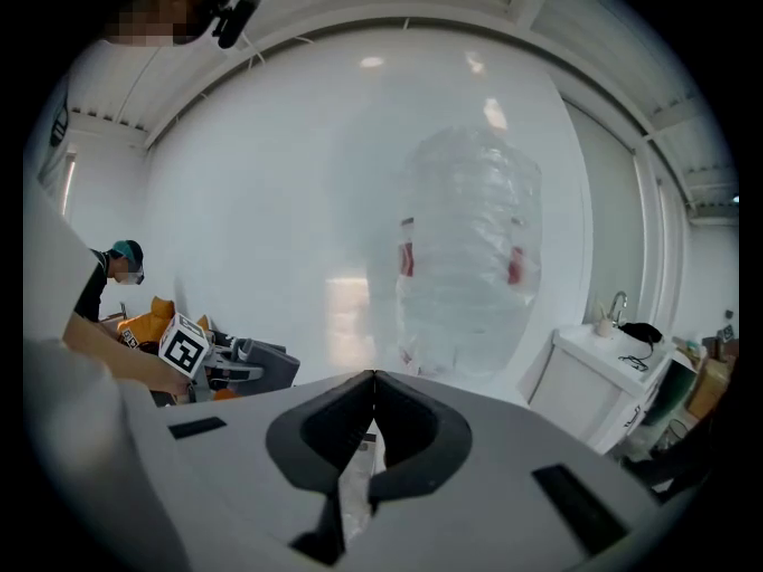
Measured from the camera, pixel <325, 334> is seven hundred twenty millimetres away.
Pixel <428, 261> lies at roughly two hundred forty-five millimetres from the camera.
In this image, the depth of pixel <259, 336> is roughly seven hundred seventy-three millimetres.
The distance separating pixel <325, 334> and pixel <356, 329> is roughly one hundred forty-seven millimetres.
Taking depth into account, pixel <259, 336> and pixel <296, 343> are two hundred forty-three millimetres apart.
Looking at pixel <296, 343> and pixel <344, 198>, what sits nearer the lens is pixel <344, 198>.
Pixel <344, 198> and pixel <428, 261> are five hundred thirty-one millimetres apart.
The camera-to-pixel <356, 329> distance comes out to six hundred ninety-nine millimetres.
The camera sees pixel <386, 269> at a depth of six hundred forty-five millimetres.
